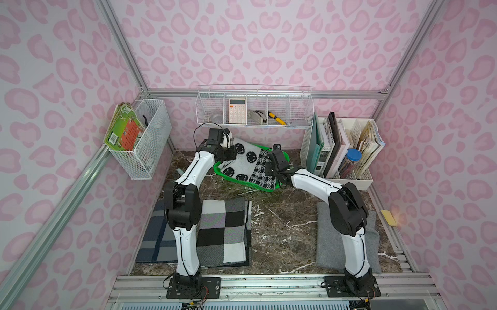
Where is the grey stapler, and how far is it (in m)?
(261, 119), 0.913 m
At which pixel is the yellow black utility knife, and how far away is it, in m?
(279, 121), 0.992 m
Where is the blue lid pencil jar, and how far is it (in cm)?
(346, 170), 98.1 cm
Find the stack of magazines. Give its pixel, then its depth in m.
(371, 142), 0.888 m
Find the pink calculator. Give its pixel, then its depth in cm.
(237, 106), 96.4 cm
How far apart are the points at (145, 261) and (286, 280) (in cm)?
58.5
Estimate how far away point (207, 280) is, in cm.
78.3
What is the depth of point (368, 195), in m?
1.013
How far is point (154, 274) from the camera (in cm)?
78.9
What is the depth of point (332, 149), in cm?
87.9
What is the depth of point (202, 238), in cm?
87.1
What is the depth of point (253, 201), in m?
0.992
